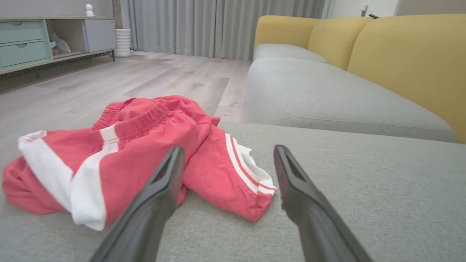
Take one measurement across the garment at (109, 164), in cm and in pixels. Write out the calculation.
Physical span ≈ 26.5 cm
Endpoints: (4, 170), (251, 156)
Apparent span = √((251 − 4)² + (170 − 156)²) = 247 px
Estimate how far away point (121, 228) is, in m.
0.063
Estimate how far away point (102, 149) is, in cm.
23.0
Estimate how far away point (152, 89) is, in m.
1.821
